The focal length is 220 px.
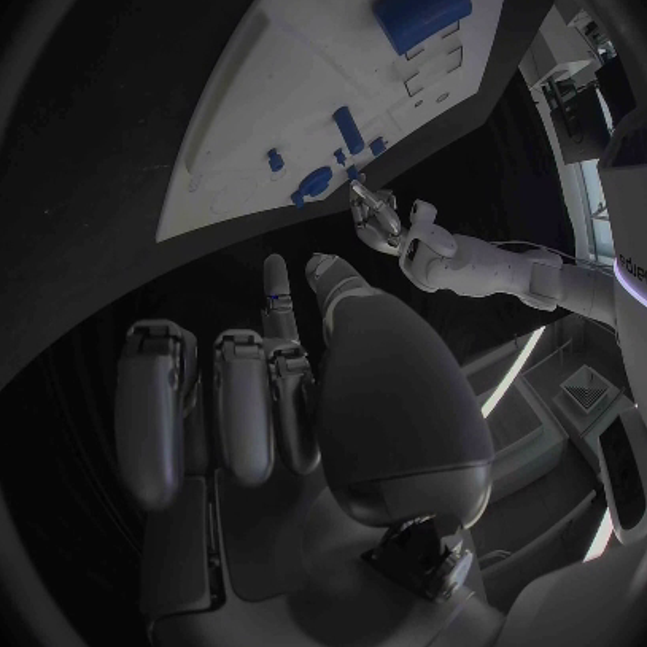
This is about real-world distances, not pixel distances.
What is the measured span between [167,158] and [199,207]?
0.080 meters

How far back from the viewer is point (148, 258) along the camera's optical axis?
208 mm

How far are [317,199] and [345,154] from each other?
175 mm

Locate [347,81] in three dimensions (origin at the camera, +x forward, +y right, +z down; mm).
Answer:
(128, 19, -154)

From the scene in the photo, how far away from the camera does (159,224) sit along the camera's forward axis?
17.0 cm

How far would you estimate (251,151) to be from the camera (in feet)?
0.489

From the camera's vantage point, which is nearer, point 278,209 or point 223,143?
point 223,143

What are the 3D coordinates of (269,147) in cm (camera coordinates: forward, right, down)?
(15.7, -4.7, -12.2)

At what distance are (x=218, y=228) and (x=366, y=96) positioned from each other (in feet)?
0.787

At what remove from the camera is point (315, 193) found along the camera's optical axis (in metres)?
0.331

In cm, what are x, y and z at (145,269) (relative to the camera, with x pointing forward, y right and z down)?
(22.2, -23.5, -5.6)

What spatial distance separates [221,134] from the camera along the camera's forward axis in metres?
0.110

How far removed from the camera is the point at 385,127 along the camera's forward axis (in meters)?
0.255

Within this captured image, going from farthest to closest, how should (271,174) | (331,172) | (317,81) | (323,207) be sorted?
(323,207) > (331,172) > (271,174) > (317,81)

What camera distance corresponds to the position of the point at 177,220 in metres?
0.182

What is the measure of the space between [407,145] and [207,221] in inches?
17.43

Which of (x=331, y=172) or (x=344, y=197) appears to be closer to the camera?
(x=331, y=172)

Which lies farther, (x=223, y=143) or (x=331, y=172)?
(x=331, y=172)

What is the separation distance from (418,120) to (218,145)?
1.083 feet

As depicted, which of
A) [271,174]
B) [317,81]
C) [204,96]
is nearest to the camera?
[204,96]

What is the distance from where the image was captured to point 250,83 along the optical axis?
0.087m

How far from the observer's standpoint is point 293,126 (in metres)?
0.149

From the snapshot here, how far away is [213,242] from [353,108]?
0.873ft
